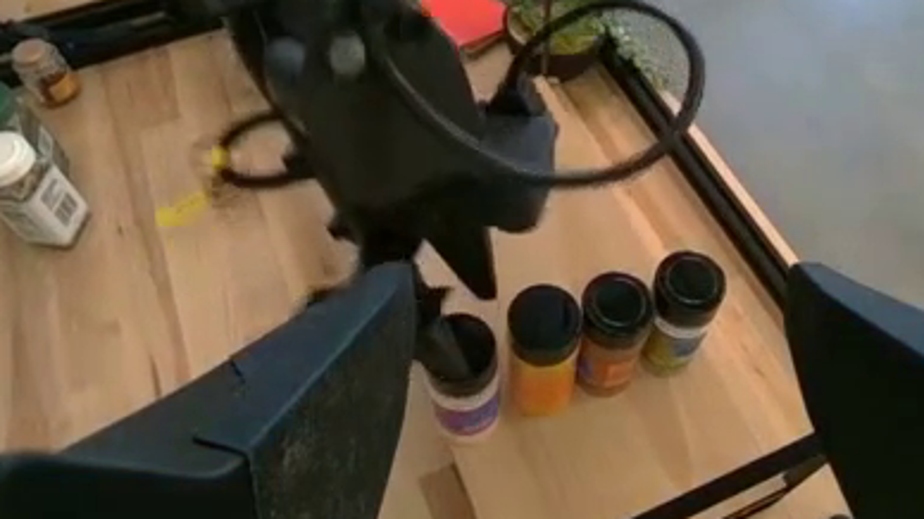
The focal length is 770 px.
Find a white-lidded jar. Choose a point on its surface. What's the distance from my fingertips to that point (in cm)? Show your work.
Where the fingertips would meet: at (606, 294), depth ≈ 10.9 cm
White-lidded jar: at (27, 186), depth ≈ 59.0 cm
Forward = object depth - fingertip depth = 59.0 - 10.9 = 48.1 cm
Right of the fingertips ≈ -40.0 cm
Down from the fingertips ≈ 0.0 cm
Straight-line distance = √(forward² + right² + down²) = √(48.1² + (-40.0)² + 0.0²) = 62.6 cm
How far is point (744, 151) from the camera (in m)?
1.77
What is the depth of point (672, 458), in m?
0.52
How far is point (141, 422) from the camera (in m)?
0.06
